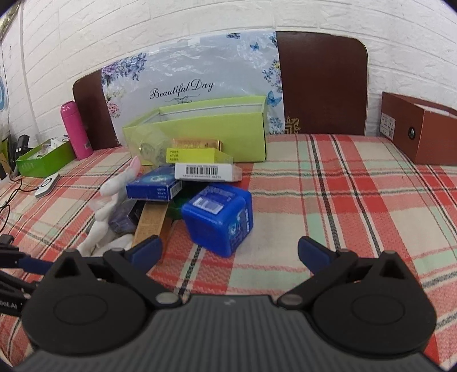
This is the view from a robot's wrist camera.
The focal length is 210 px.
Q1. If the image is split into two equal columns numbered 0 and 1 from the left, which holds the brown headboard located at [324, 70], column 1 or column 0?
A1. column 1

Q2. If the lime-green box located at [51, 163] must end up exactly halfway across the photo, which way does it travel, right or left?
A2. right

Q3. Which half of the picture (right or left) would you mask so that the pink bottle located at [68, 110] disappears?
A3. left

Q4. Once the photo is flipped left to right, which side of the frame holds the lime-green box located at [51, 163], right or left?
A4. right

